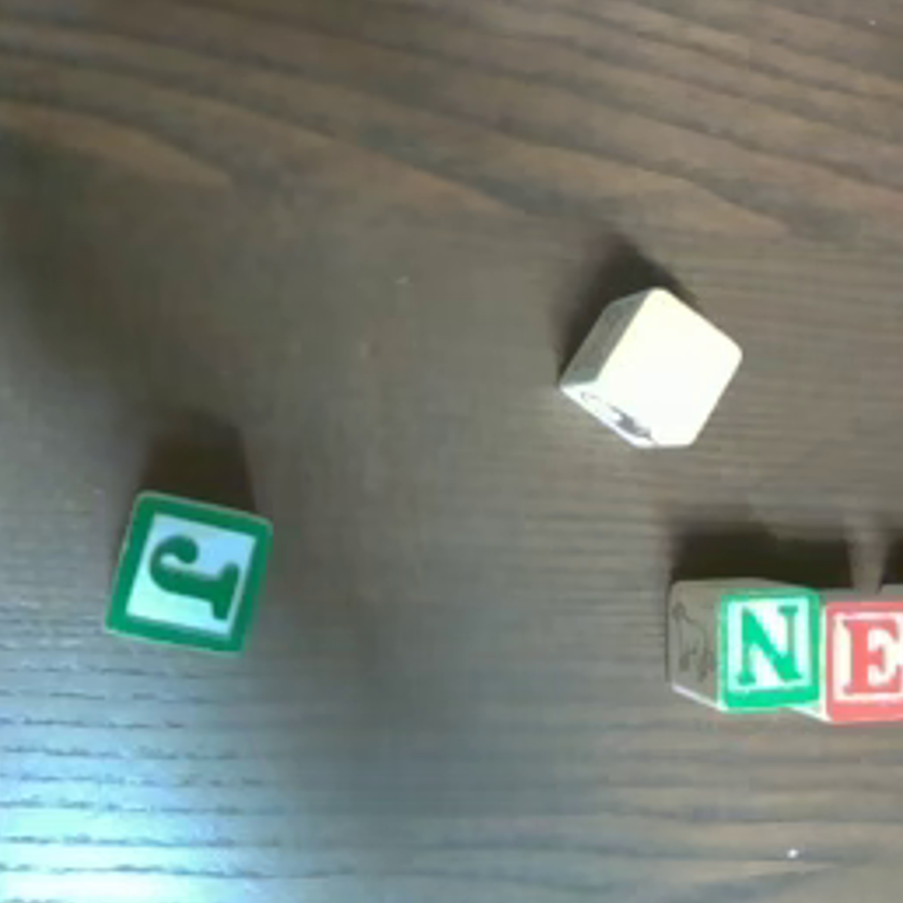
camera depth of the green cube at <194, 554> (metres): 0.248
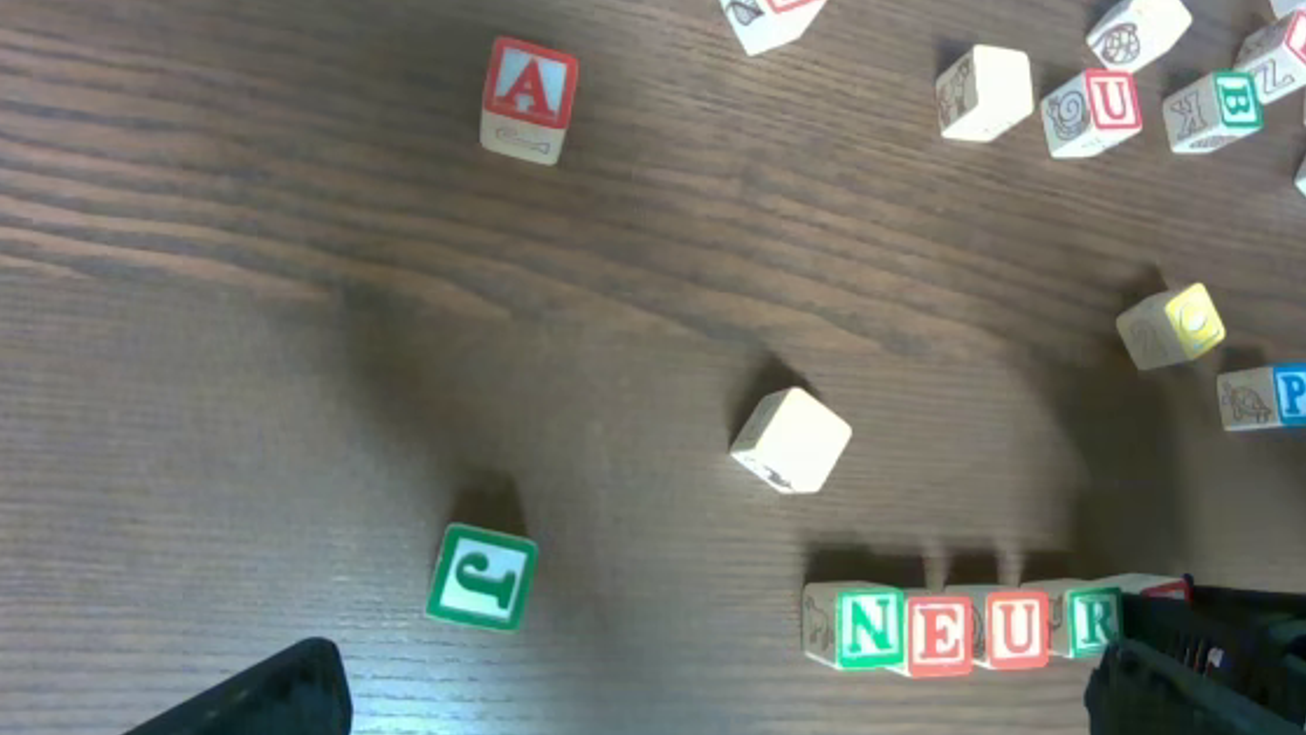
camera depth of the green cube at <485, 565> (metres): 0.248
